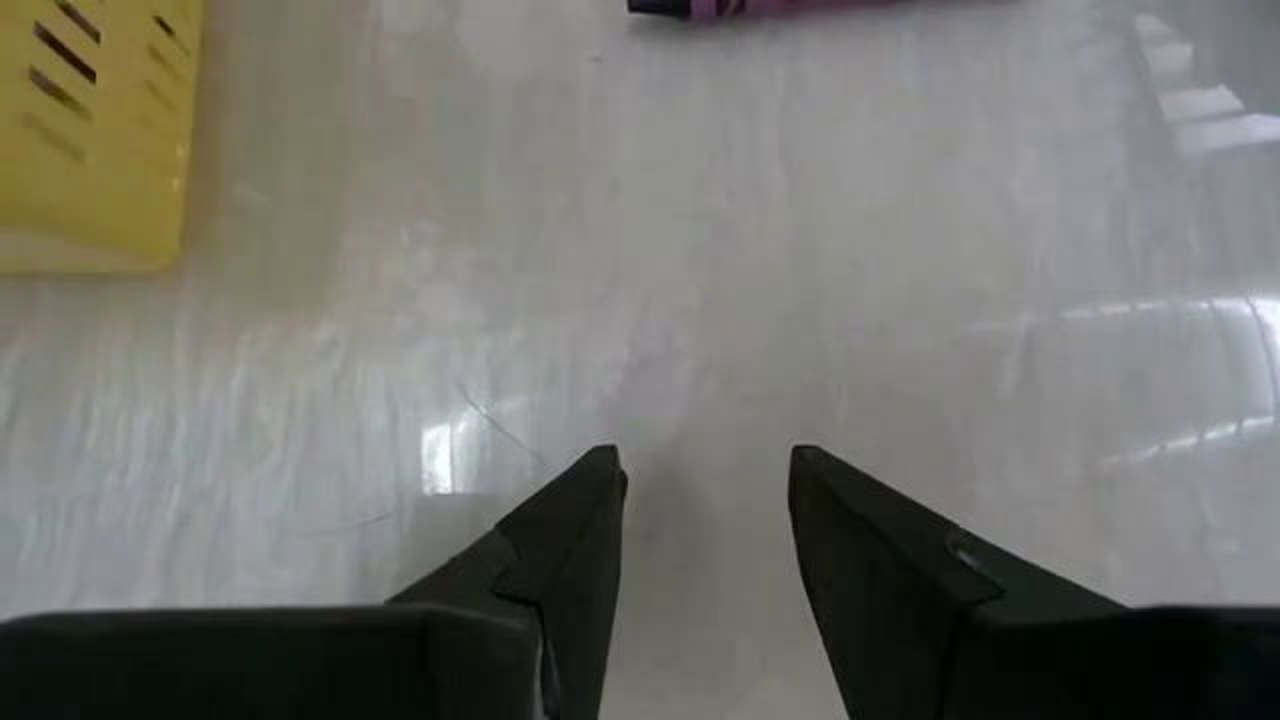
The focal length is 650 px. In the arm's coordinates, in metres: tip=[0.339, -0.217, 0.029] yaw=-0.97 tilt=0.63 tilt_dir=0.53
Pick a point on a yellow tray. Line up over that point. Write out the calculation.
Yellow tray: pixel (101, 57)
Spot straight below the gripper: (691, 490)
Gap right in the picture ≈ -0.098 m
Gap up in the picture ≈ 0.064 m
Picture right, in the arm's axes = (cos(yaw), sin(yaw)) = (cos(-0.97), sin(-0.97)) = (0.565, -0.825)
Picture up, in the arm's axes = (-sin(yaw), cos(yaw)) = (0.825, 0.565)
Move = gap right × picture right + gap up × picture up = -0.098 × (0.565, -0.825) + 0.064 × (0.825, 0.565) = (-0.003, 0.117) m
Target = tip + move = (0.339, -0.217) + (-0.003, 0.117) = (0.336, -0.100) m
Distance to move = √((-0.003)² + 0.117²) = 0.117 m
Already lined up (within 0.02 m)? 0.117 ≥ 0.02, so no
